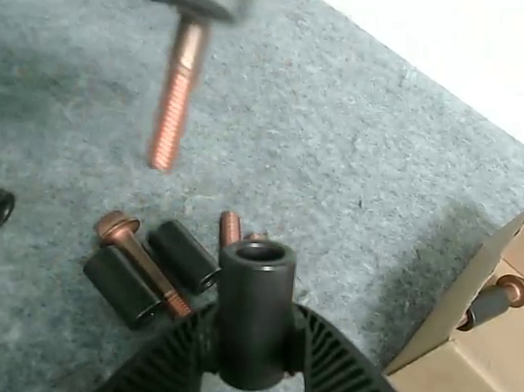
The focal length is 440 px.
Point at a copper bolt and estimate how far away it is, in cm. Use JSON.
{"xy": [191, 37], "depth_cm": 11.9}
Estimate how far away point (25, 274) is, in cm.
17.8
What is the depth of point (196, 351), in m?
0.104
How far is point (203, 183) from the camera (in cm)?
23.9
